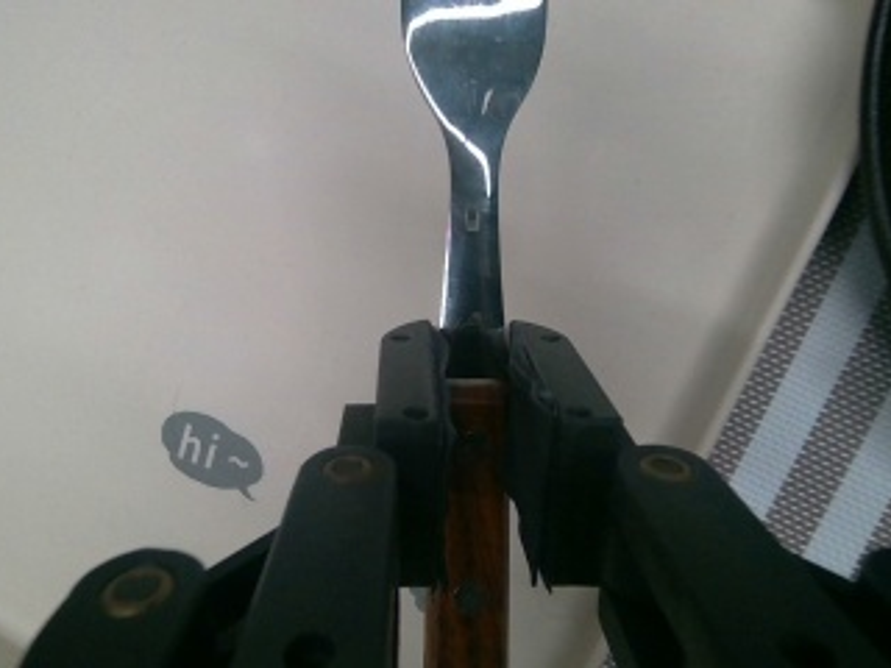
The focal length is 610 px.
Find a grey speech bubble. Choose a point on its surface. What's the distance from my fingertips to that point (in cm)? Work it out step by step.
Where the fingertips would meet: at (464, 369), depth ≈ 11.2 cm
Grey speech bubble: at (215, 455), depth ≈ 17.1 cm
Ahead = object depth - fingertip depth = 17.1 - 11.2 = 5.9 cm
Right of the fingertips ≈ -6.6 cm
Down from the fingertips ≈ 2.8 cm
Distance = √(ahead² + right² + down²) = √(5.9² + (-6.6)² + 2.8²) = 9.3 cm
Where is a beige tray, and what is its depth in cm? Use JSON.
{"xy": [137, 176], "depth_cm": 17.6}
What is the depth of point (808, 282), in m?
0.15
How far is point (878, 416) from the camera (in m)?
0.14
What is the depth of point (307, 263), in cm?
16.7
